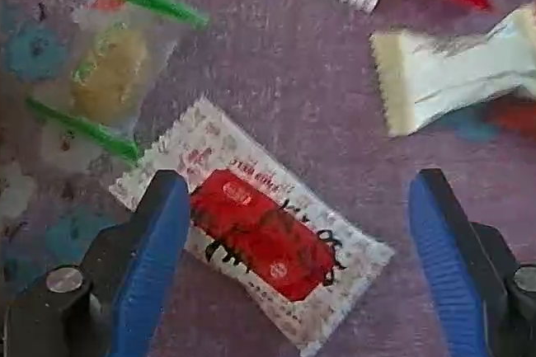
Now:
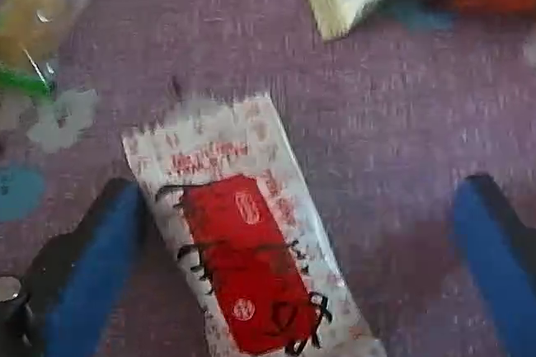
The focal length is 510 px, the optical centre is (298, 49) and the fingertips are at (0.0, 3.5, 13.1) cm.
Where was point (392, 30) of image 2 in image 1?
[447, 135]
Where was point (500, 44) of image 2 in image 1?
[531, 161]
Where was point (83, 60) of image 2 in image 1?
[162, 117]
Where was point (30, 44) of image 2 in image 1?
[116, 102]
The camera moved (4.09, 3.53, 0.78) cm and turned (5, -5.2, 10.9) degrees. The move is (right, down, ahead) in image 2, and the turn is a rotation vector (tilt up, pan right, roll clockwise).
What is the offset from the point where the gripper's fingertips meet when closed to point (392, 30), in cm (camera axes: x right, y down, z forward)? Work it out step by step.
Same point in image 1: (447, 135)
Lens distortion: small
Without the rotation = (447, 135) rotated by (-5, 5.2, -10.9) degrees = (520, 149)
Shift in x = 520 - 392 = 128 px
Pixels from centre = 520 - 298 = 222 px
Depth = (focal length * move right - pixels from centre * move ahead) / shift = (510 * 4.09 - 222 * 0.78) / 128 = (2085.9 - 173.16) / 128 = 1912.74 / 128 = 14.9 cm
Right of the camera = (x - centre x) * depth / focal length = (392 - 298) * 14.9 / 510 = 2.7 cm
Down from the camera = (y - centre y) * depth / focal length = (30 - 49) * 14.9 / 510 = -0.6 cm
Offset = (right, down, depth) - fingertips = (2.7, -0.6, 14.9) - (0.0, 3.5, 13.1) = (2.7, -4.1, 1.8) cm
Between the fingers? no
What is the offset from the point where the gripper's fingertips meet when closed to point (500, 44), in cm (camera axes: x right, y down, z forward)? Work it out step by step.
Same point in image 1: (531, 161)
Lens distortion: too large to triangulate
Depth by eye: about 13.8 cm
Right of the camera: about 5.8 cm
Down from the camera: about -0.2 cm
Offset = (right, down, depth) - fingertips = (5.8, -0.2, 13.8) - (0.0, 3.5, 13.1) = (5.8, -3.7, 0.7) cm
Between the fingers? no
